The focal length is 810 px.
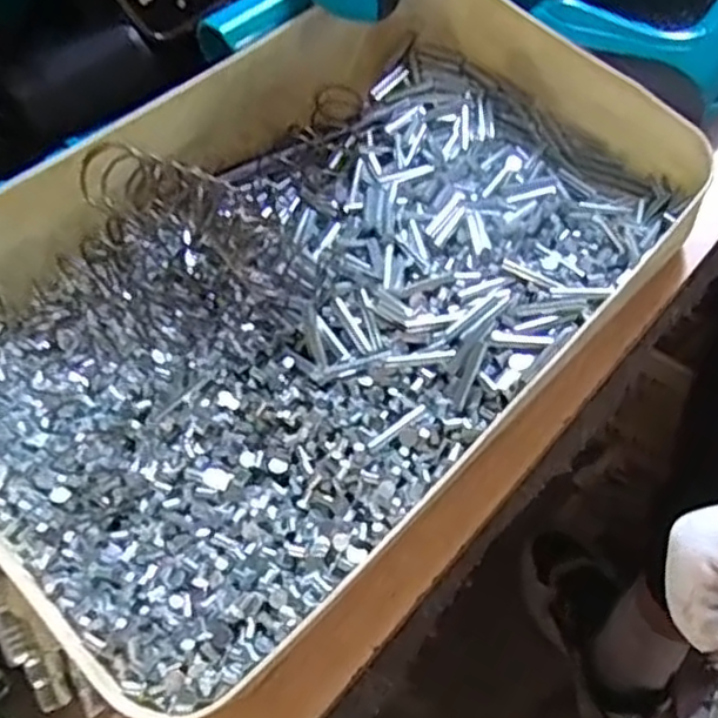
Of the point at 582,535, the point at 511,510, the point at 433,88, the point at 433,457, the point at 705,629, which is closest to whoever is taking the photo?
the point at 705,629

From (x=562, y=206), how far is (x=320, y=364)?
0.140 meters

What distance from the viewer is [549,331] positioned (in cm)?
32.5

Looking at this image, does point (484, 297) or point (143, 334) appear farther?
point (143, 334)

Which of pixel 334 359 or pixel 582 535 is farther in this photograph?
pixel 582 535

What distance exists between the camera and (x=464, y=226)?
36.2 cm

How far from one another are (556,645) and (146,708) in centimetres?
64.3

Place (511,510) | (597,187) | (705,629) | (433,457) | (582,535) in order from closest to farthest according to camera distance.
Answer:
1. (705,629)
2. (433,457)
3. (511,510)
4. (597,187)
5. (582,535)

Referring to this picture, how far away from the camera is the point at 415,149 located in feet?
1.372

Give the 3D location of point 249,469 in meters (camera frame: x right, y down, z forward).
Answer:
(-0.039, 0.043, 0.322)

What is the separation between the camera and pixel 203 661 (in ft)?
0.934

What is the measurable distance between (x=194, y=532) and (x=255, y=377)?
65 millimetres

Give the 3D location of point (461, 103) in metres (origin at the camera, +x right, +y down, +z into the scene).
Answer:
(0.056, -0.133, 0.431)

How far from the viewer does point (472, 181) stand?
401 millimetres

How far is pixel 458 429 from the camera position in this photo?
309 millimetres

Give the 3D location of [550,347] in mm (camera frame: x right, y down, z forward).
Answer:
(78, -4, 318)

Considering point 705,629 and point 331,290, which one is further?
point 331,290

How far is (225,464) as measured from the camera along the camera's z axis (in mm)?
325

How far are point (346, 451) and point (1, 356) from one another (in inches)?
6.44

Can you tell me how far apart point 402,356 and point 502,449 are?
0.061 meters

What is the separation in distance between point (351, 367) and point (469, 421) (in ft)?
0.171

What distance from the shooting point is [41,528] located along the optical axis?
0.319 meters

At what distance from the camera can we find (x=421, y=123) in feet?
1.417
